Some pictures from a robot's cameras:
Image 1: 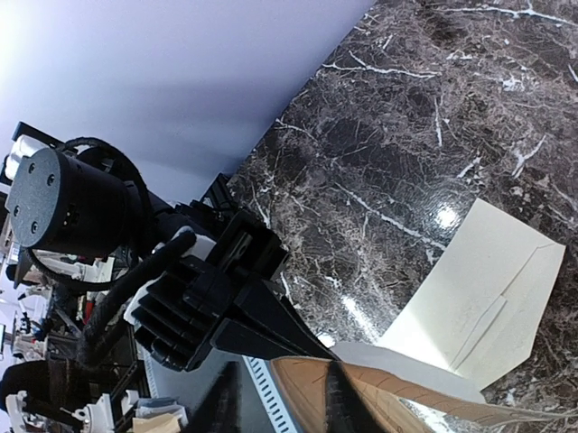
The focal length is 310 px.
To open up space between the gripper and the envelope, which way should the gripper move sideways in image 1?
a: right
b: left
b
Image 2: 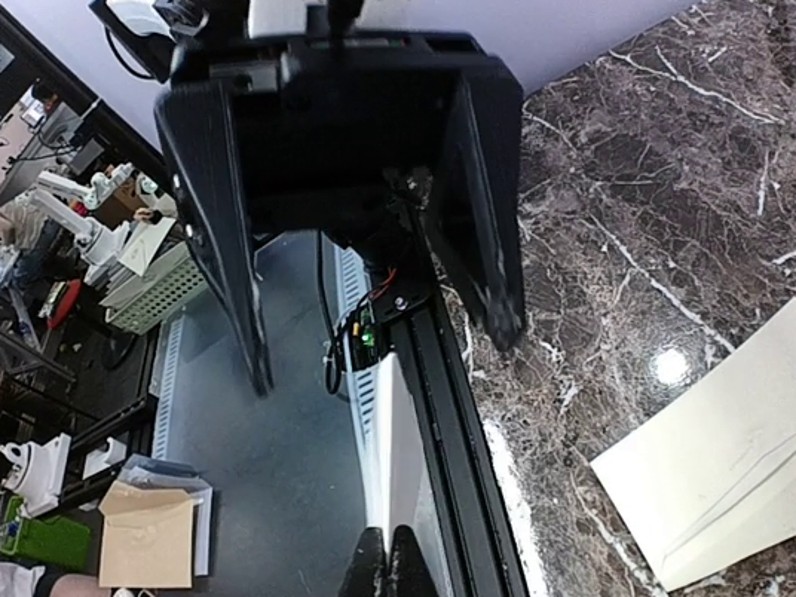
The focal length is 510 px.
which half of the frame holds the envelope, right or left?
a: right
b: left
a
